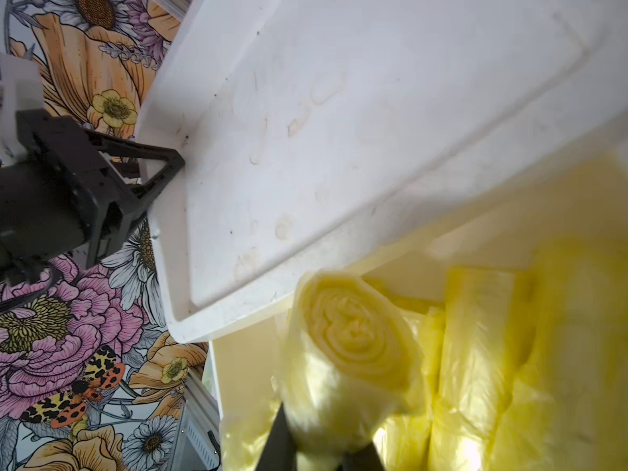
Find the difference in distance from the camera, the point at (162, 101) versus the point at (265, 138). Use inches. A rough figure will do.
about 3 inches

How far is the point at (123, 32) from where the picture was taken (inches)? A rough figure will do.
about 19 inches

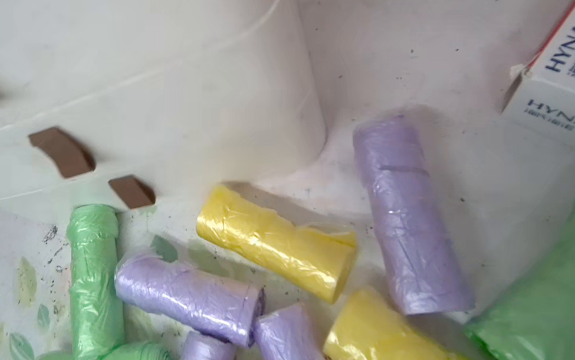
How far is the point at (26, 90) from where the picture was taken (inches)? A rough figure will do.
about 6 inches

